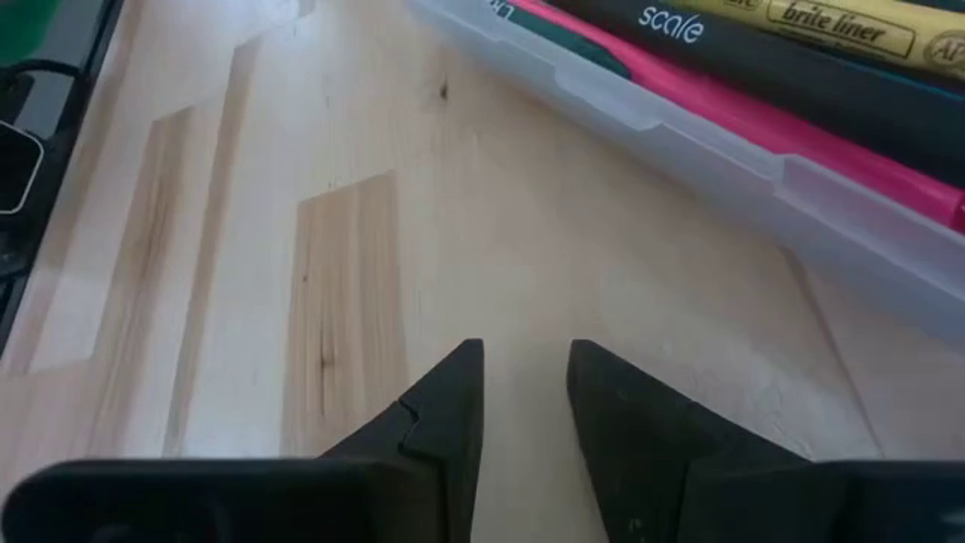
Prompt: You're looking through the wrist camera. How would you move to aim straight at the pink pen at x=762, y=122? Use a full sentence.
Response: Before approaching the pink pen at x=762, y=122, the arm must first move 1 in right and 2 in up.

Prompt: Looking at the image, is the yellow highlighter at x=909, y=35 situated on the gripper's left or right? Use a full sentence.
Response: To line up with the yellow highlighter at x=909, y=35, the gripper must shift right.

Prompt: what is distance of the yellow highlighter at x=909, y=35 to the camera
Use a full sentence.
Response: The camera depth at the yellow highlighter at x=909, y=35 is 3 in.

